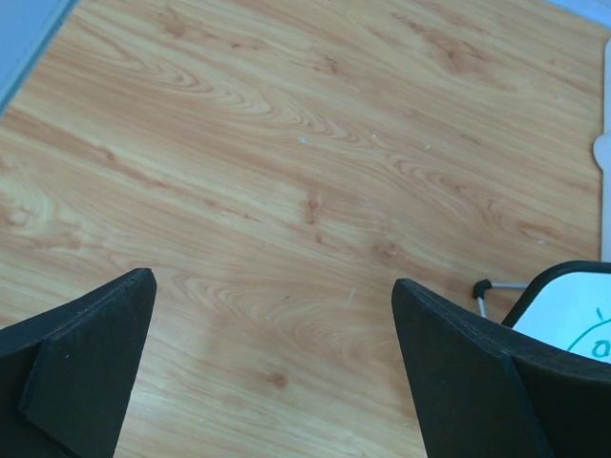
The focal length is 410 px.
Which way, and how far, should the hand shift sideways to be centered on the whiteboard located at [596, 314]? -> Approximately 205 millimeters right.
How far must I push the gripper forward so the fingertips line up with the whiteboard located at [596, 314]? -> The whiteboard located at [596, 314]: 49 millimeters.
